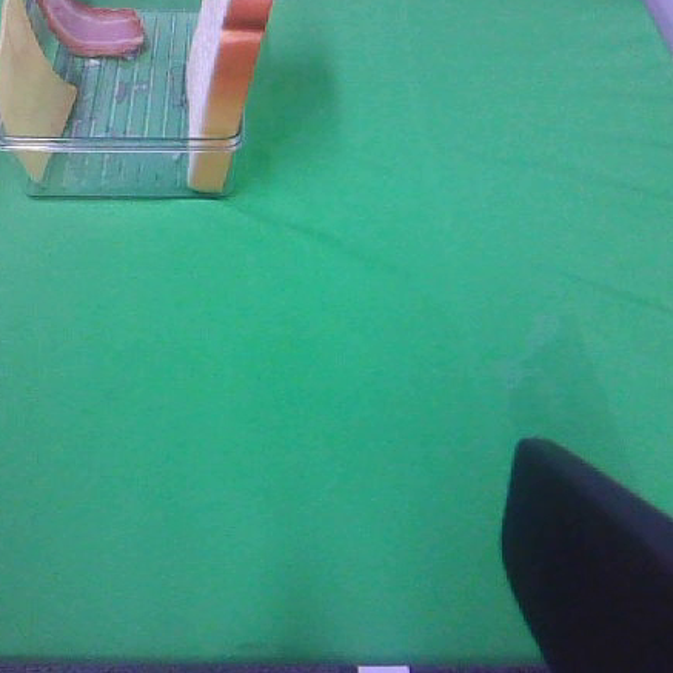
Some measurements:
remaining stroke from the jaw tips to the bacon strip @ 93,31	43.4 centimetres.
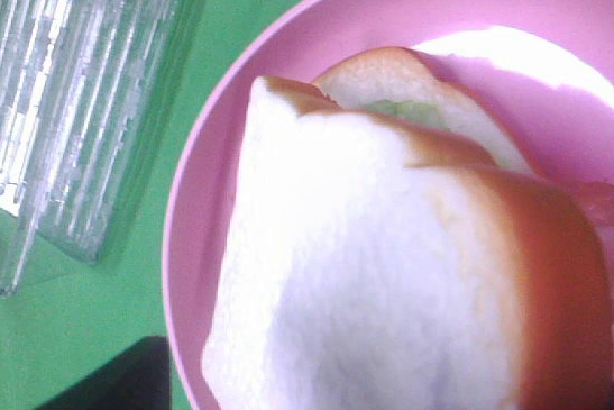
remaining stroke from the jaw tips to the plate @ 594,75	8.1 centimetres.
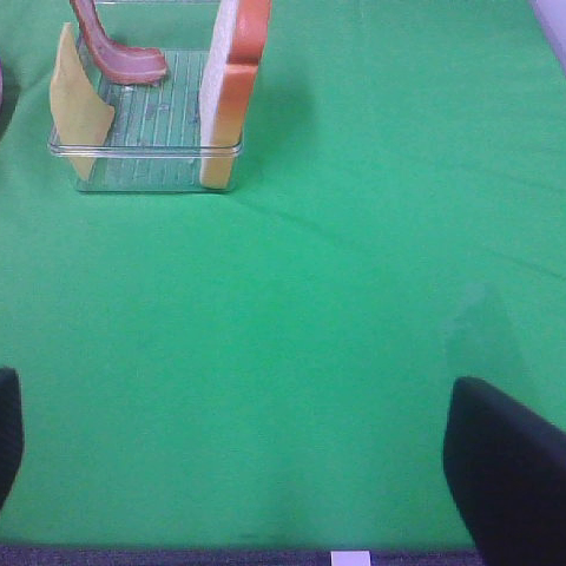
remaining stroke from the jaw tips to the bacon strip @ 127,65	43.3 centimetres.
